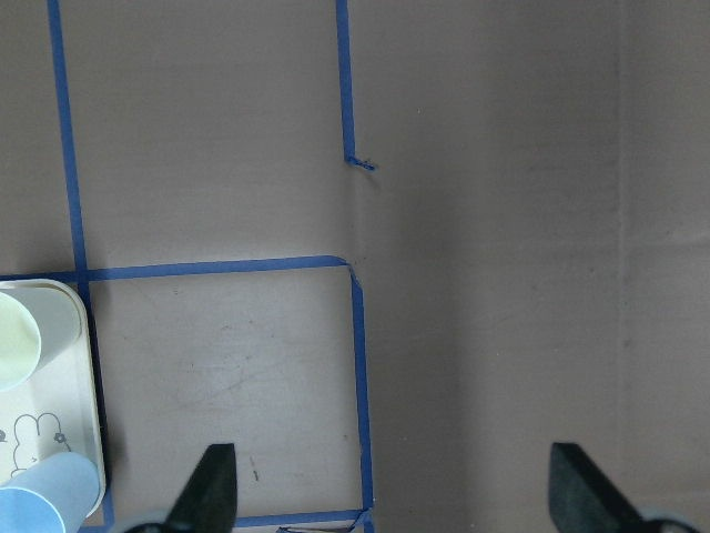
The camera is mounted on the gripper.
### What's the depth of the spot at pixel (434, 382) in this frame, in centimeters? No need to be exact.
47 cm

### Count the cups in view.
Two cups

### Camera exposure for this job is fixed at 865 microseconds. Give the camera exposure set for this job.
The camera exposure is set to 865 microseconds.

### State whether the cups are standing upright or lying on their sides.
Lying on their sides

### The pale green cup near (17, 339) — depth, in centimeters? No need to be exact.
45 cm

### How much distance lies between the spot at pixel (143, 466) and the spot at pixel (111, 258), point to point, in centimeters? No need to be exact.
19 cm

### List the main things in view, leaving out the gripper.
Two cups, a white tray, blue tape, a grey-brown surface

